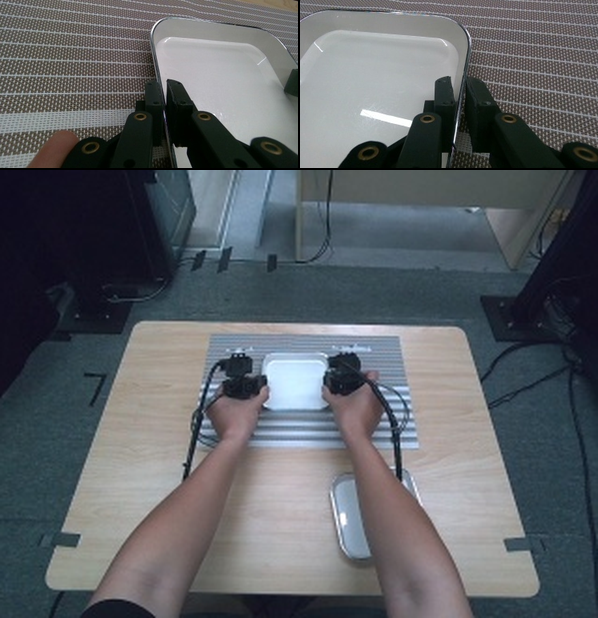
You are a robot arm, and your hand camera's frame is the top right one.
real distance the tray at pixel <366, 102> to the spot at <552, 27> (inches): 6
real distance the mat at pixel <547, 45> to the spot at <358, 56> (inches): 6
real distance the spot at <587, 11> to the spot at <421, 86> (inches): 6
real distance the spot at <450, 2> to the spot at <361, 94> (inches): 4
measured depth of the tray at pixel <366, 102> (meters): 0.11
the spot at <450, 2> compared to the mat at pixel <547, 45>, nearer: mat at pixel <547, 45>
